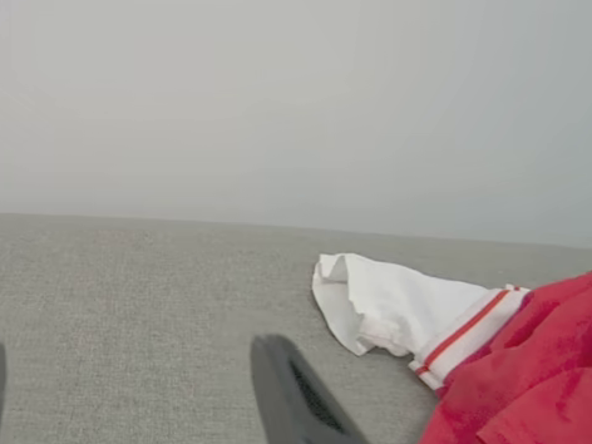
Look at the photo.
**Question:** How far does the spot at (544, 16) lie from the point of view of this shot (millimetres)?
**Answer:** 659 millimetres, roughly.

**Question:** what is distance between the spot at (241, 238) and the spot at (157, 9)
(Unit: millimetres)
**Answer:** That's roughly 242 millimetres.

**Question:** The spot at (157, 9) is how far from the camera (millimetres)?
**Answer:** It's 573 millimetres away.

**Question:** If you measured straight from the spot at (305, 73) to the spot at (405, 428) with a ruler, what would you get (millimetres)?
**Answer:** They're about 400 millimetres apart.

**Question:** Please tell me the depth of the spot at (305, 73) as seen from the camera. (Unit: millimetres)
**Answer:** Close to 630 millimetres.

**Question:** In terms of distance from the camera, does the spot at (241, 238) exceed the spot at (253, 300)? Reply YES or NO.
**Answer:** YES

